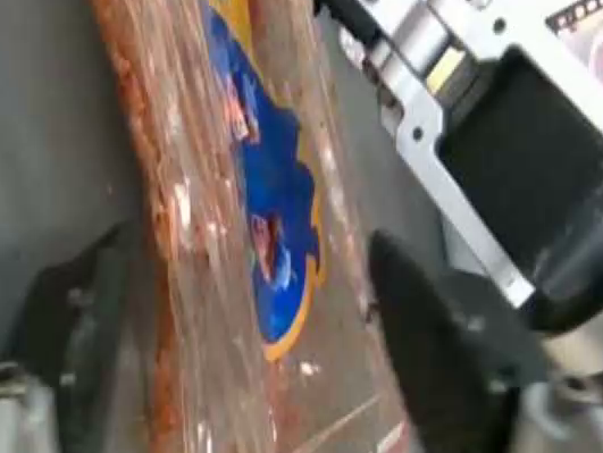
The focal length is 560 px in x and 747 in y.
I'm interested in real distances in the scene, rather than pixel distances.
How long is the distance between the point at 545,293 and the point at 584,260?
0.010 meters

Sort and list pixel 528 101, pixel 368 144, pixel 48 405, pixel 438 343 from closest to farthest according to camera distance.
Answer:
pixel 48 405
pixel 438 343
pixel 528 101
pixel 368 144

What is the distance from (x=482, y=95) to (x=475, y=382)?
0.264ft

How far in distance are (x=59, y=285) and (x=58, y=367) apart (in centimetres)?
2.0

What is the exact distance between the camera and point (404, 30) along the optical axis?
0.517ft

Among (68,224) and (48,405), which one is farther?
(68,224)

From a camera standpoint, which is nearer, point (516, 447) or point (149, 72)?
point (516, 447)

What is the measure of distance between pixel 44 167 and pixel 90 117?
0.020 metres

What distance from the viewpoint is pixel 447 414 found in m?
0.099

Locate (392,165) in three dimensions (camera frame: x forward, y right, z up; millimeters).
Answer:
(384, 57, 30)

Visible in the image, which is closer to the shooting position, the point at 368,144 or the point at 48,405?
the point at 48,405

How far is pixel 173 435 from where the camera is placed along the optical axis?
0.122 metres

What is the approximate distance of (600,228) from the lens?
142mm

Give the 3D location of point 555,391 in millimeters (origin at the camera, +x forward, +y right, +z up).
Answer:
(84, 35, -18)

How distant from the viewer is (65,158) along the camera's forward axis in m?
0.126

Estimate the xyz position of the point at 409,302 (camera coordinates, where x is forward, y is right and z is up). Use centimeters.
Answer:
(11.2, 2.0, -1.1)

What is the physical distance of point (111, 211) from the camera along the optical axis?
0.443 feet

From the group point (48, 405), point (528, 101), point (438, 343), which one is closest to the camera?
point (48, 405)

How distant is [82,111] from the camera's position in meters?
0.134

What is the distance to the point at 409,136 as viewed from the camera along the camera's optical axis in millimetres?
159

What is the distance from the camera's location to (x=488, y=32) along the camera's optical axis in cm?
15.1

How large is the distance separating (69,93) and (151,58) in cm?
2.6

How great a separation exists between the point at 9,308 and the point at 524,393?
0.303 ft
